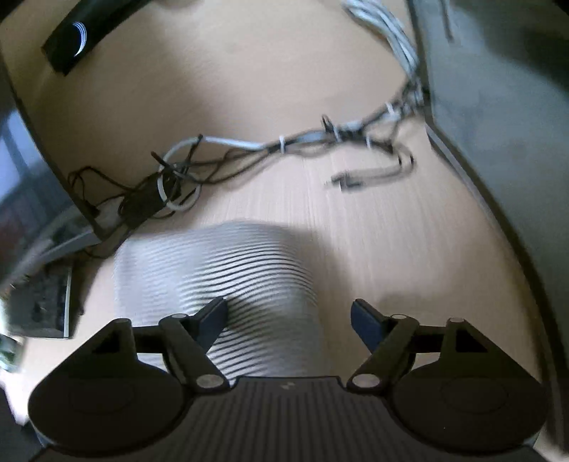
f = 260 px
**Question:** Find the pale wooden desk and give the pixel.
**Answer:** <248, 89>

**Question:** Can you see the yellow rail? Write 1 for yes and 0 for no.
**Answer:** 0

